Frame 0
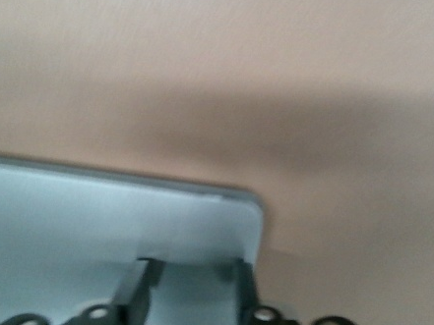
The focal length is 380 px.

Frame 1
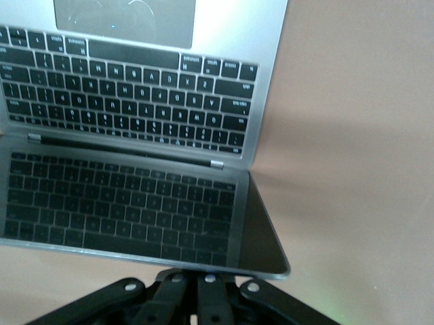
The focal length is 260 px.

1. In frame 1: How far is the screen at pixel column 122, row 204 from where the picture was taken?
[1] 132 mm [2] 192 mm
[2]
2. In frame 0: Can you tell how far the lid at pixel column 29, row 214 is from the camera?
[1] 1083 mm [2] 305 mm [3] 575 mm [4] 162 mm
[4]
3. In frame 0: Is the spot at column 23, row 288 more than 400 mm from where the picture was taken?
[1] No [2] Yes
[1]
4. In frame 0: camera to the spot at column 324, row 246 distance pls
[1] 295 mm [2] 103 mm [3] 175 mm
[3]
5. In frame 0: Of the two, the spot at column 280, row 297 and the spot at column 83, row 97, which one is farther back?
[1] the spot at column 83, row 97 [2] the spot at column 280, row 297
[2]
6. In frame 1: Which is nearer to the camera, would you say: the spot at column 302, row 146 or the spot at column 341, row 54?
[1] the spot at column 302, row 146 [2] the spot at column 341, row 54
[2]
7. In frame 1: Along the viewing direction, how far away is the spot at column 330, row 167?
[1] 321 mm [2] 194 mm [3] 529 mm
[1]
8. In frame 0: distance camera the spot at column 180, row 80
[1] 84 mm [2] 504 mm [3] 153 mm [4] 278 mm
[3]
